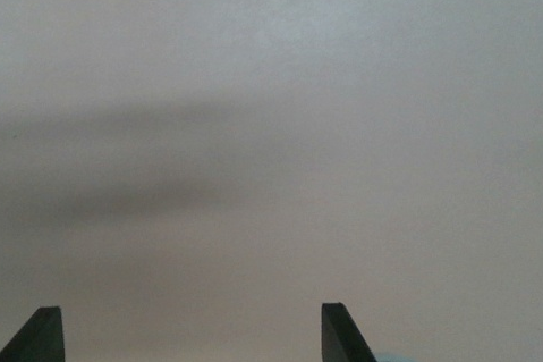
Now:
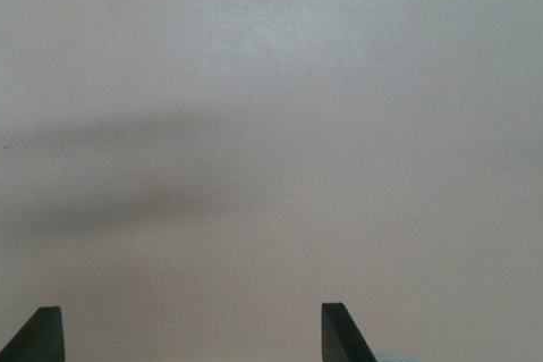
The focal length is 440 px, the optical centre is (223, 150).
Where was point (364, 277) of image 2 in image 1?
[375, 278]
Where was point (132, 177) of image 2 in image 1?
[140, 169]
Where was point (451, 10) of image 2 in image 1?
[477, 2]
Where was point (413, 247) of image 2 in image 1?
[427, 249]
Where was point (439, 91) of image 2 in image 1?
[460, 87]
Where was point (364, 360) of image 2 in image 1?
on the gripper
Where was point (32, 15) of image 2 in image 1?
[41, 3]
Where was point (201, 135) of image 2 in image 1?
[211, 128]
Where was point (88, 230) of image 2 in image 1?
[96, 222]
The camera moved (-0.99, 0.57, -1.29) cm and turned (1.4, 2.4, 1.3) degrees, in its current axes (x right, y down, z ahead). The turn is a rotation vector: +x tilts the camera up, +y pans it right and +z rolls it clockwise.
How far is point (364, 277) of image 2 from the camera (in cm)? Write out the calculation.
Same point in image 1: (375, 278)
Lens distortion: small
Without the rotation = (375, 278) rotated by (-1.4, -2.4, -1.3) degrees = (359, 285)
Parallax in y = 285 - 277 = 8 px, too small to triangulate
Estimated depth ≈ 58.5 cm
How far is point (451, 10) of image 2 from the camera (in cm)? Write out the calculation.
Same point in image 1: (477, 2)
Lens distortion: small
Without the rotation = (477, 2) rotated by (-1.4, -2.4, -1.3) degrees = (448, 12)
Parallax in x = 448 - 451 = -3 px, too small to triangulate
Estimated depth ≈ 51.6 cm
